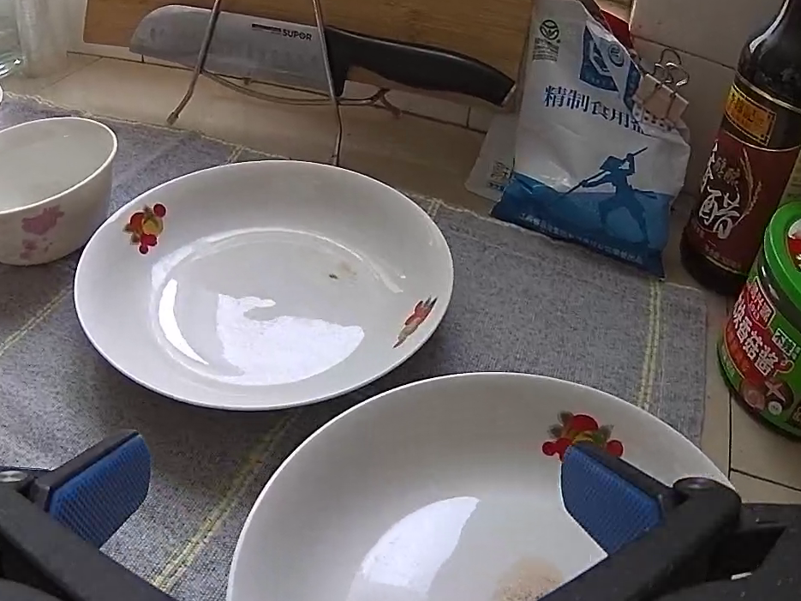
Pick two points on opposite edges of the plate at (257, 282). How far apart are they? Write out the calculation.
Actual size ≈ 17.7 cm
Edge pixels: (74, 293), (452, 277)
Size in pixels = √((452 − 74)² + (293 − 277)²) = 378 px
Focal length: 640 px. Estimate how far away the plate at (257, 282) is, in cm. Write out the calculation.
Distance from the camera = focal length × actual size / size in pixels = 640 × 17.7 / 378 = 30.0 cm
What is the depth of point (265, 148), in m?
0.448
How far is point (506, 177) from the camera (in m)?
0.416
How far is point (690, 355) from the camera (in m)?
0.306
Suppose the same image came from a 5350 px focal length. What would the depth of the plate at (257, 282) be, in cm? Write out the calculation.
Distance from the camera = focal length × actual size / size in pixels = 5350 × 17.7 / 378 = 250.5 cm
